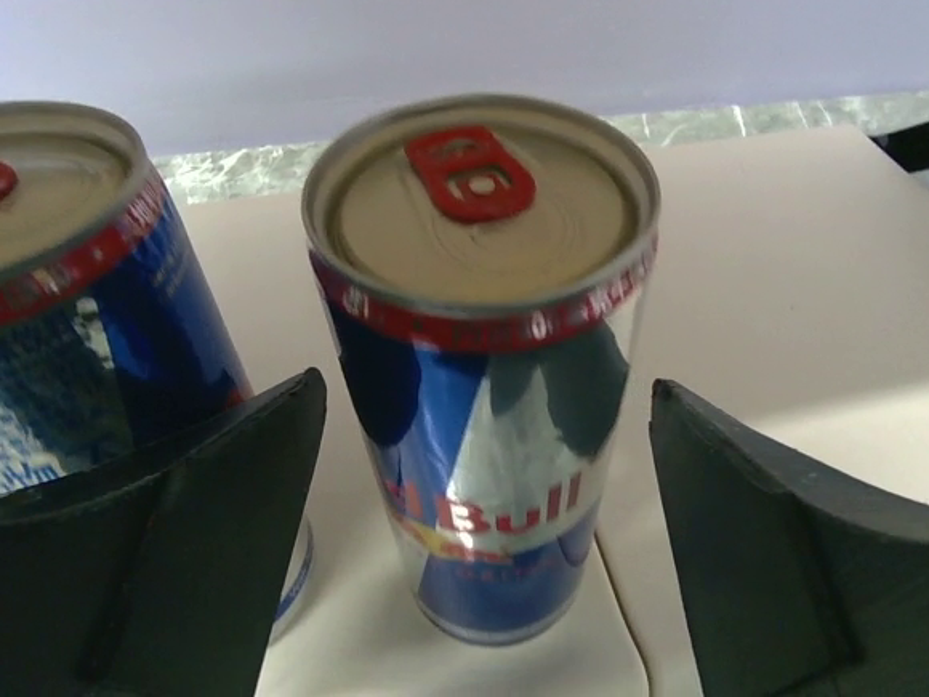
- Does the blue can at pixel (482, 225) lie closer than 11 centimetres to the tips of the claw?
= yep
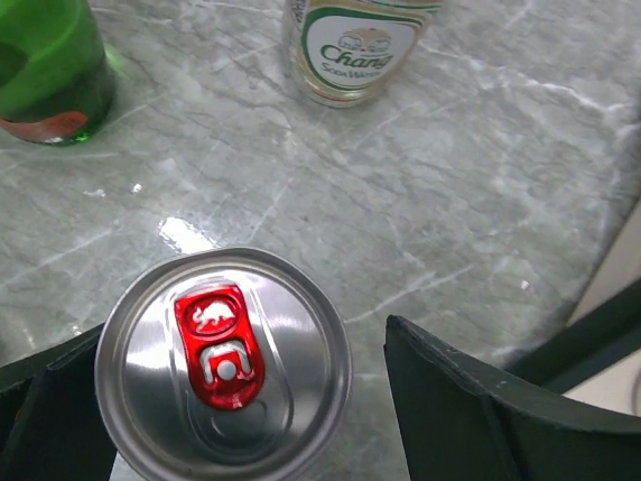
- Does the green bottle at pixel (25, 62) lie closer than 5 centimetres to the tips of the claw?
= nope
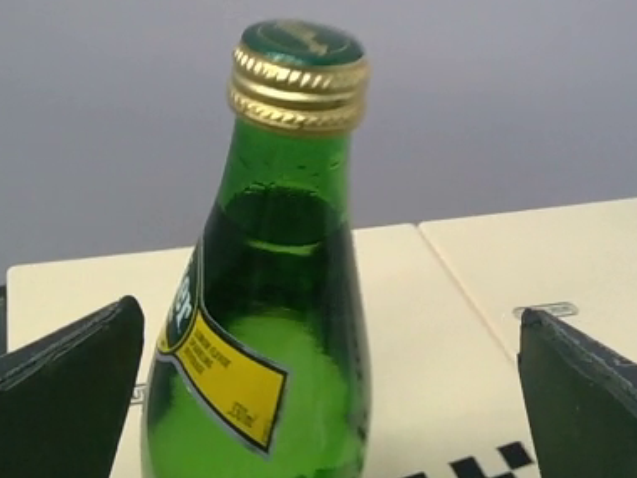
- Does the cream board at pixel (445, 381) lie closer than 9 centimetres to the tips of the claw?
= nope
